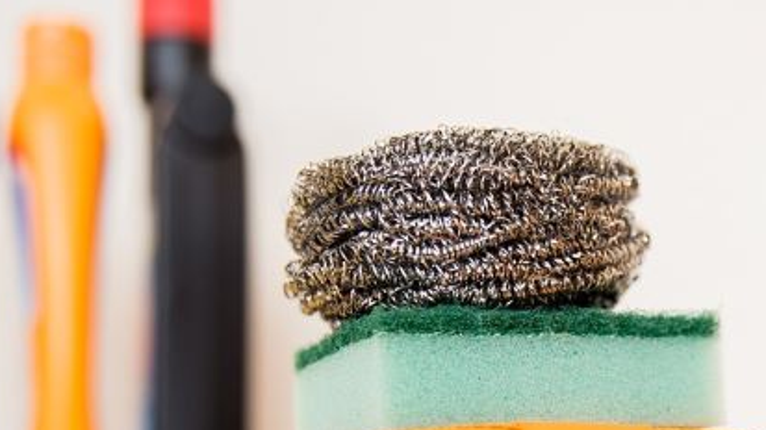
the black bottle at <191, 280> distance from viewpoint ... 30.9in
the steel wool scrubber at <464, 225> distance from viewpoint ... 19.0in
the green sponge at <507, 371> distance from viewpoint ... 19.2in
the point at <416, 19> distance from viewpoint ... 34.3in
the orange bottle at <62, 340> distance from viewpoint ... 31.4in
